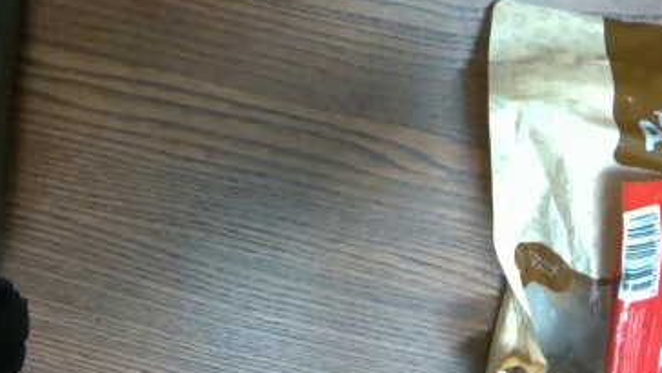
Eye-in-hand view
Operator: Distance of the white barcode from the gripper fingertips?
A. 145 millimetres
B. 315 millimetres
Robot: A
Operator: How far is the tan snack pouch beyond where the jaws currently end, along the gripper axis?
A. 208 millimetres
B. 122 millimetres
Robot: B
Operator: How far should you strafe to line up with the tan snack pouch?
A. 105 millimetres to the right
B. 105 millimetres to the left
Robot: A
